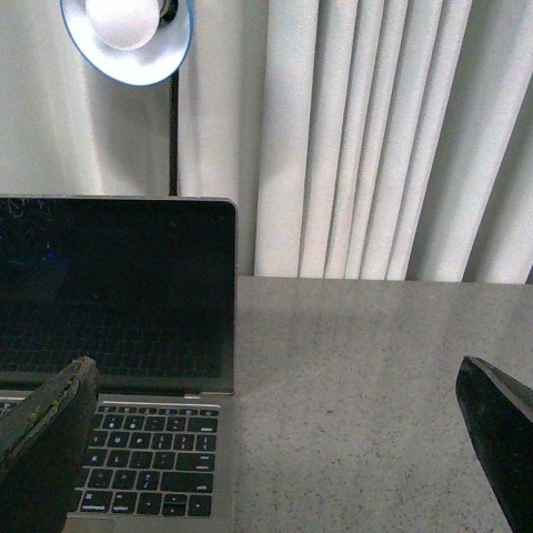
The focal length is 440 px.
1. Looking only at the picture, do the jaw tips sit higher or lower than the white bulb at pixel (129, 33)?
In the picture, the jaw tips appear lower than the white bulb at pixel (129, 33).
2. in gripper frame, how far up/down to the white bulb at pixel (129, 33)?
Move 2.3 in up.
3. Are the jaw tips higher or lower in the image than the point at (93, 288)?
In the image, the jaw tips appear lower than the point at (93, 288).
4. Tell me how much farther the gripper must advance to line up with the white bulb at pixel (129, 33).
Something like 13.3 in.
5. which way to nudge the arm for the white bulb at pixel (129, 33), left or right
Left!
